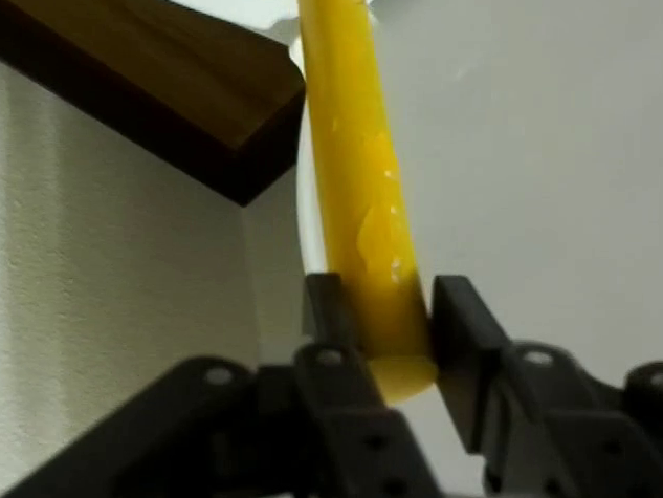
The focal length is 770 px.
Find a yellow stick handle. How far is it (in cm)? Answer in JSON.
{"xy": [366, 232], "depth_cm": 17.4}
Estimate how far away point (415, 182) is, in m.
0.41
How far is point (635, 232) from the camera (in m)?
0.33
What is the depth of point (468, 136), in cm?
39.9
